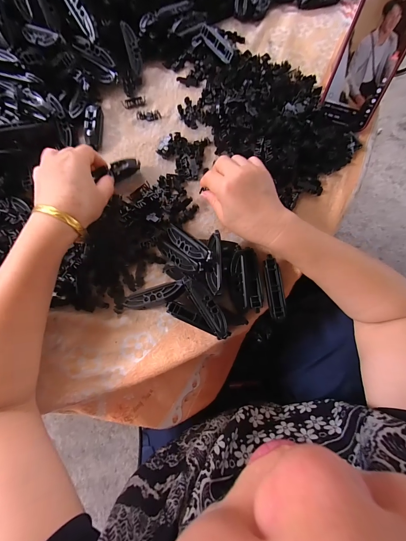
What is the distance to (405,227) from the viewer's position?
3.244 feet

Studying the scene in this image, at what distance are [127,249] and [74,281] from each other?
2.87 inches

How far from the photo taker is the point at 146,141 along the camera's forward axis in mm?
370

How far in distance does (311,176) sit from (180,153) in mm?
188

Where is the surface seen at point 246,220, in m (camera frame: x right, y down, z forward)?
(0.050, -0.057, 0.283)

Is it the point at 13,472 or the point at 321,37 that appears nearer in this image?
the point at 13,472

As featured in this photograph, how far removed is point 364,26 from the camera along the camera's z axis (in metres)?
0.300

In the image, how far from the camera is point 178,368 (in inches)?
13.11

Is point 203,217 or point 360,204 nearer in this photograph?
point 203,217

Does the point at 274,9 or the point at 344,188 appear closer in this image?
the point at 344,188

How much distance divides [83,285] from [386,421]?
1.143ft

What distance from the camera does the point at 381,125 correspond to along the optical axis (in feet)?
3.566

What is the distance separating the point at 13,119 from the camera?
341 mm

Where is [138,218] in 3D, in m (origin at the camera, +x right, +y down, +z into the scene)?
(-0.082, -0.065, 0.321)

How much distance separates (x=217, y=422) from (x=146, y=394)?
3.91 inches

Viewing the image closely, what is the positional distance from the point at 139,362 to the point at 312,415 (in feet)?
0.752

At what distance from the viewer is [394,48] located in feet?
0.989

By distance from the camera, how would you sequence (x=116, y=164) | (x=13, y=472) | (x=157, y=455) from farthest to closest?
(x=116, y=164) → (x=157, y=455) → (x=13, y=472)

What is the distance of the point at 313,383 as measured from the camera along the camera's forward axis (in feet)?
1.251

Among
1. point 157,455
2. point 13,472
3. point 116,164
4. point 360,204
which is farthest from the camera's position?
point 360,204

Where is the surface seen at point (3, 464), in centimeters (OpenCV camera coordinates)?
(-16.5, 16.1, 20.1)

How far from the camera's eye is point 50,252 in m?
0.249

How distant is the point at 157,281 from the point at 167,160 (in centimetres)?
17.6
